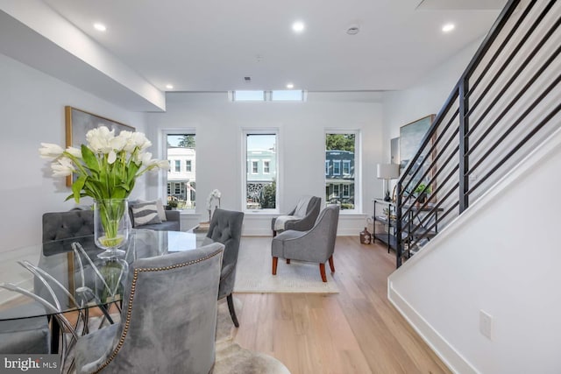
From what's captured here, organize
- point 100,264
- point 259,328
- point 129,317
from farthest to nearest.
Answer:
point 259,328 → point 100,264 → point 129,317

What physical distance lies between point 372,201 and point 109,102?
4.99 m

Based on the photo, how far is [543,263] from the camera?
3.60ft

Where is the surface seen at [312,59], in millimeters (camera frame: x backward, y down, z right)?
(-3057, -1549, 387)

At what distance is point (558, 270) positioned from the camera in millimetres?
1033

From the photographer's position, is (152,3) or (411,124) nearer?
(152,3)

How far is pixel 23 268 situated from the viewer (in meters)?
1.60

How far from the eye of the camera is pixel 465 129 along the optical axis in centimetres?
174

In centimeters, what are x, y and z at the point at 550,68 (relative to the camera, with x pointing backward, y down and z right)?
(-188, -88, 200)

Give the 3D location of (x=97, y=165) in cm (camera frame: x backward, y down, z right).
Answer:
(-152, -13, -110)

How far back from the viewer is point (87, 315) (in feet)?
5.36

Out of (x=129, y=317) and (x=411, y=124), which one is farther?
(x=411, y=124)

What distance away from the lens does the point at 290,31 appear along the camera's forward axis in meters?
2.47

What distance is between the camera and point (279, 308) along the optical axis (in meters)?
2.38

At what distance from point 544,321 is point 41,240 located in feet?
13.4

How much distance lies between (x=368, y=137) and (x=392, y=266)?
9.02ft

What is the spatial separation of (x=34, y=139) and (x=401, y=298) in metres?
4.07

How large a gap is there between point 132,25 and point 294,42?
5.19ft

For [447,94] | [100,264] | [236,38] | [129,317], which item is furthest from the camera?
[447,94]

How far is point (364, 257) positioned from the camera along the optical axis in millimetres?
3865

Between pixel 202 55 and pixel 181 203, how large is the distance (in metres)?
3.32

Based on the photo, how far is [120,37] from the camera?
2.58 meters

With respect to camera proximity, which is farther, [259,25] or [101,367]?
[259,25]
